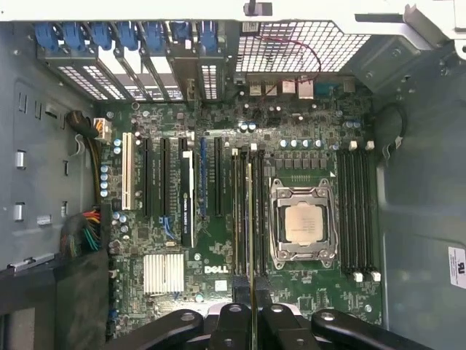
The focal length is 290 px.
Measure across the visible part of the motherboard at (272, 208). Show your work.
Actual span ≈ 30.2 cm
Opposite edges: (113, 217), (375, 203)
Span in the image = sqrt((375 - 113)^2 + (217 - 203)^2) = 262 px
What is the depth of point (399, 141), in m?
0.298
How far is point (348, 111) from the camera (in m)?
0.346
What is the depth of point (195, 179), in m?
0.265
